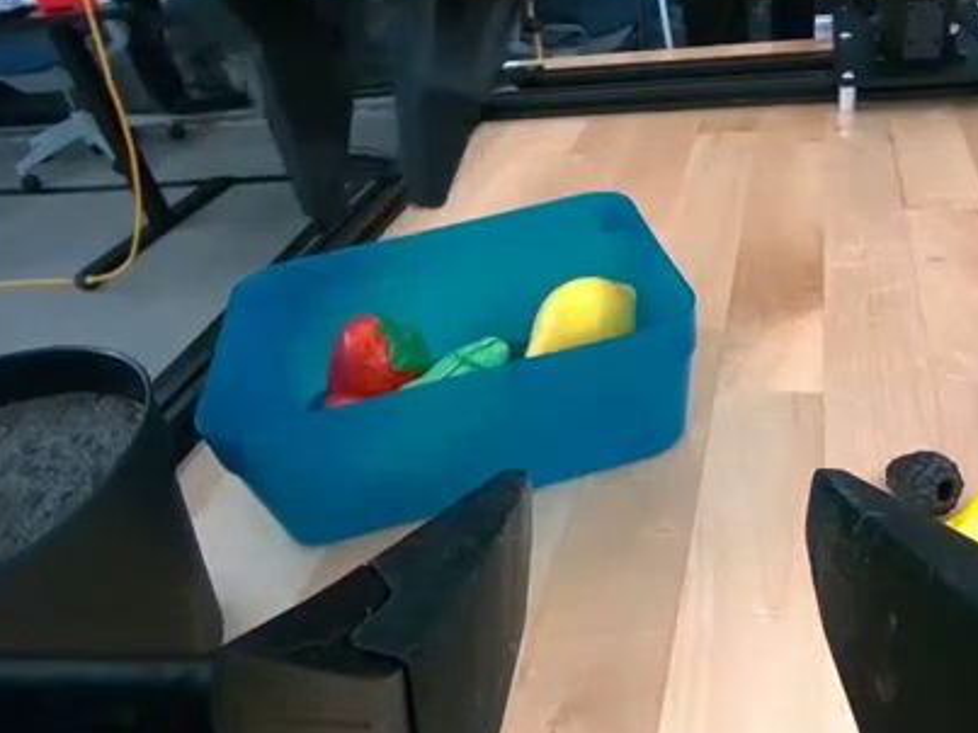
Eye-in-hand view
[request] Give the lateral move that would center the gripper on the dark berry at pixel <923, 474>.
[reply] From here, 10.0 cm to the right.
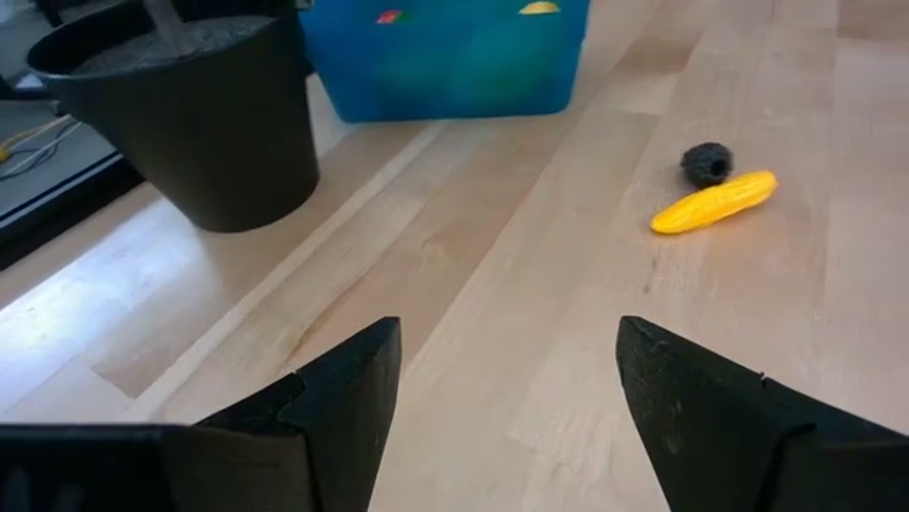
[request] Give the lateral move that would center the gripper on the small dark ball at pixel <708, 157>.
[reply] From here, 11.5 cm to the right.
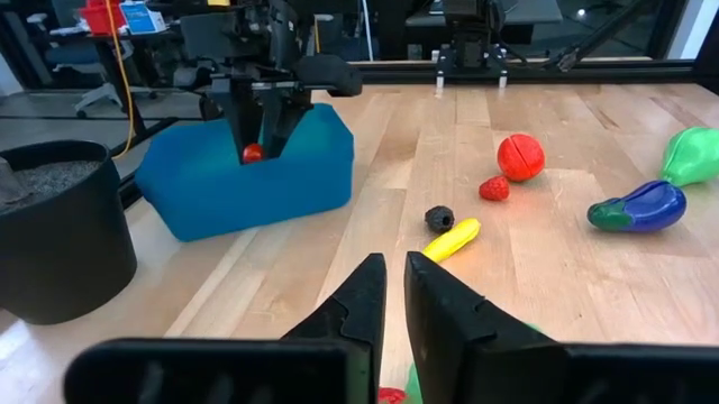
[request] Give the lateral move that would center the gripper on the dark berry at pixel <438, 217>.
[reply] From here, 5.2 cm to the right.
